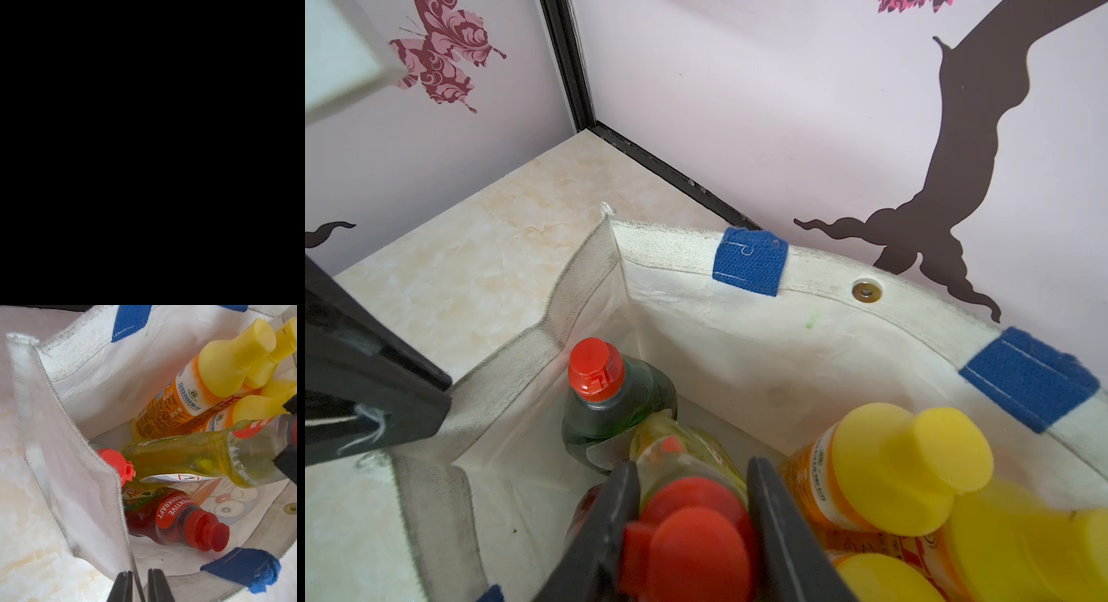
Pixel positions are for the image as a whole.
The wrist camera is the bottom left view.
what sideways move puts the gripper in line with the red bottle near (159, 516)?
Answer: 0.8 inches right.
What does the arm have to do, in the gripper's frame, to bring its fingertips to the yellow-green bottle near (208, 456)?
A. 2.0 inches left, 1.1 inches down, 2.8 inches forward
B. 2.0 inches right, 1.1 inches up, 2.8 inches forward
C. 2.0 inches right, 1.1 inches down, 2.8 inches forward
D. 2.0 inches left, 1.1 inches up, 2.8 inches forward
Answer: B
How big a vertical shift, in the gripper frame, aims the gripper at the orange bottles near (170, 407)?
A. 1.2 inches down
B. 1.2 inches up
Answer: B
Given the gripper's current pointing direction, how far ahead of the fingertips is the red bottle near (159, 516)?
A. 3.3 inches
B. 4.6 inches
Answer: A
